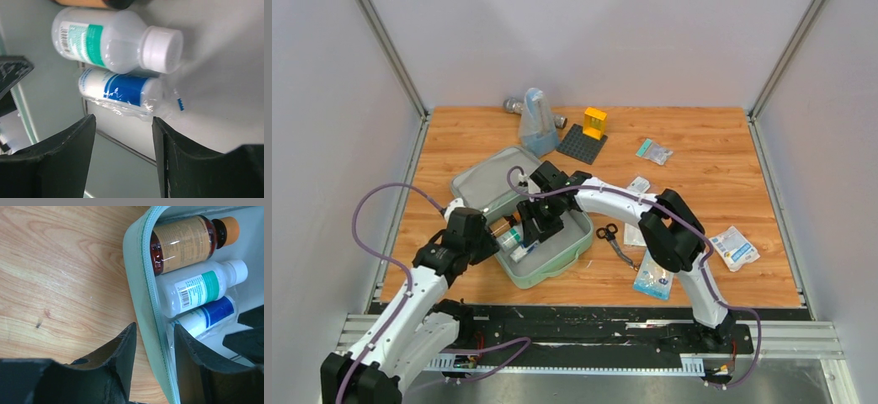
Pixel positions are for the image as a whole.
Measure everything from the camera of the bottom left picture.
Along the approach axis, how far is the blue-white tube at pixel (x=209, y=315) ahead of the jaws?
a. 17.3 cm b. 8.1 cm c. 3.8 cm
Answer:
c.
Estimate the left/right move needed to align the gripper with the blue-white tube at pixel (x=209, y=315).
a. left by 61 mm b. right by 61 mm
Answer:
b.
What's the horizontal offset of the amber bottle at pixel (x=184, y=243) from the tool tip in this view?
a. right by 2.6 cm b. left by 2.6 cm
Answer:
a.
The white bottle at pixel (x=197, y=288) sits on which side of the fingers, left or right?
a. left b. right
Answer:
b.
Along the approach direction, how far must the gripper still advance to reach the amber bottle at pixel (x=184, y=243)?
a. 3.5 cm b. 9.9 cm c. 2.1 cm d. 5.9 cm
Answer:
d.
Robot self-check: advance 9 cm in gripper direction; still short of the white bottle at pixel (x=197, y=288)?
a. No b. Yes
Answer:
a.
